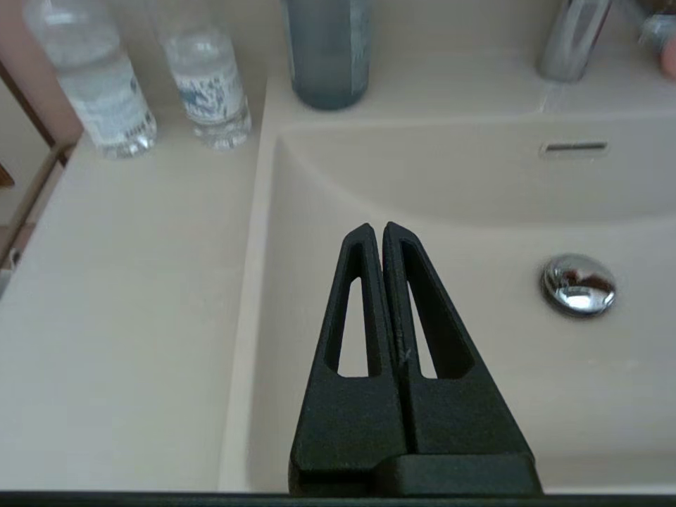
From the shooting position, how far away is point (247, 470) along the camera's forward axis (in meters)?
0.245

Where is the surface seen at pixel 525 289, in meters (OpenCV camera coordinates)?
(0.189, 0.036, 0.461)

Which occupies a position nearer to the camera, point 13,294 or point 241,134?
point 13,294

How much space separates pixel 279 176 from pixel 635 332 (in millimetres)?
361

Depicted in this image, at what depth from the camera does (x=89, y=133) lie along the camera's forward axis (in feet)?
1.564

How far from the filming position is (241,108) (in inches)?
18.85

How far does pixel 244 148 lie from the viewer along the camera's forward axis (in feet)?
1.646

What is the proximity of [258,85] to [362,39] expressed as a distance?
0.506ft

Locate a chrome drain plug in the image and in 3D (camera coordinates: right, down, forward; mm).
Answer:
(579, 283), at (237, 30, 448)

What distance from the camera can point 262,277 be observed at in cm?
31.7

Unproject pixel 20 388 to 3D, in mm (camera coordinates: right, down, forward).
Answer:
(-244, 104, 346)

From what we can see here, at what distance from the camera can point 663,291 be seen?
17.50 inches

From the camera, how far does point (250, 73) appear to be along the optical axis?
0.504 metres

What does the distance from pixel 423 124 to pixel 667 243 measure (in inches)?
11.23

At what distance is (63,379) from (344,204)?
29.3 cm

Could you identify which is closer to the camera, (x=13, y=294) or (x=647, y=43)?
(x=13, y=294)

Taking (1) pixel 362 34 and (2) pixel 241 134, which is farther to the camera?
(2) pixel 241 134

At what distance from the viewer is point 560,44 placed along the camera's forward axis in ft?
1.433
